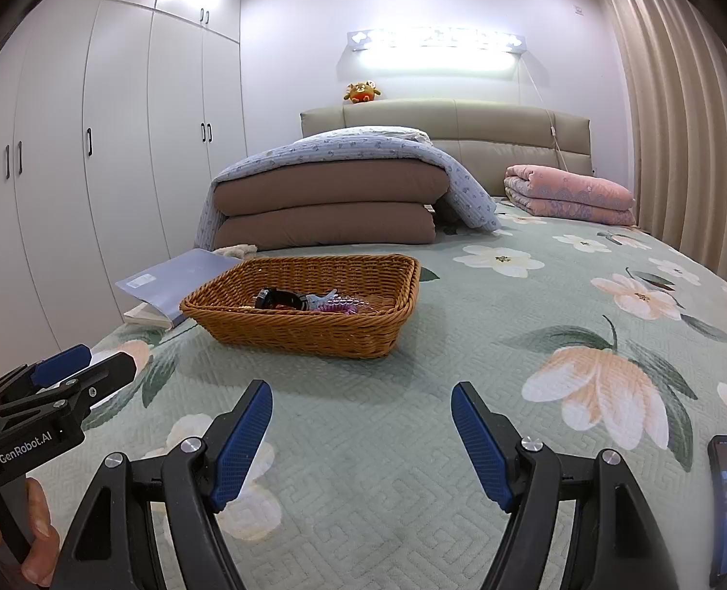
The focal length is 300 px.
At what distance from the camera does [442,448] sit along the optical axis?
19.4 cm

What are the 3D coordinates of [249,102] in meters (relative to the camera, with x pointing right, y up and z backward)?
(-0.832, 1.427, -1.736)

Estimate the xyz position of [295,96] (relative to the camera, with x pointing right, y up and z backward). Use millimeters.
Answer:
(-467, 1383, -1687)

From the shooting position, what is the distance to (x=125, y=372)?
4.95 inches

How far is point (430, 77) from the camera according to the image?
4.928 feet

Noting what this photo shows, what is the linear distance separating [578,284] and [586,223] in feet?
2.745

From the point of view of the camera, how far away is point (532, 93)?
4.548 ft

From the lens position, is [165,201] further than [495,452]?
Yes

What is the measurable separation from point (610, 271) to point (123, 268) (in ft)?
5.443

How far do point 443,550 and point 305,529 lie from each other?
8.7cm

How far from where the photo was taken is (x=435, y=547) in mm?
124

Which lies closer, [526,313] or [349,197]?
[526,313]

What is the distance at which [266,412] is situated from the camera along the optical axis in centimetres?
10.7

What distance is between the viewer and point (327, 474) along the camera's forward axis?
183 millimetres

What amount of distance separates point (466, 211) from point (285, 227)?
0.469 m

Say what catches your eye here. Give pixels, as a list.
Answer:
- purple bracelet (343,307)

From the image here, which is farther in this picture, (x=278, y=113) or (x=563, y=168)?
(x=278, y=113)

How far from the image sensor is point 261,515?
0.150 metres
